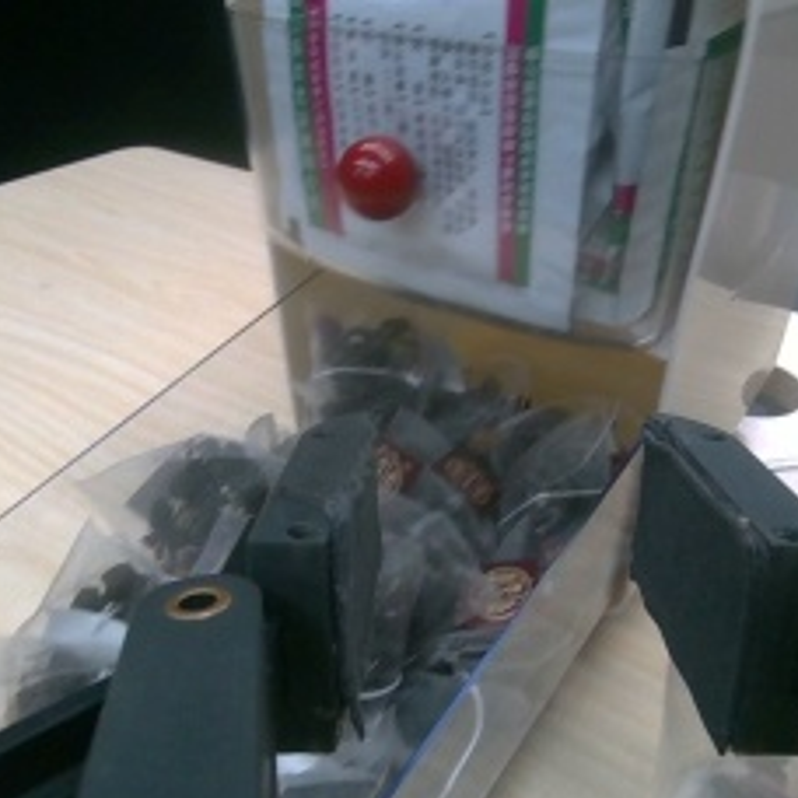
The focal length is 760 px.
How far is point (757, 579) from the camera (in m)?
0.07
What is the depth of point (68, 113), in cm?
100.0
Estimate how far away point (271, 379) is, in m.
0.23
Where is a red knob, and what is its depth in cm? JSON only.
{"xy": [376, 166], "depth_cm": 15.5}
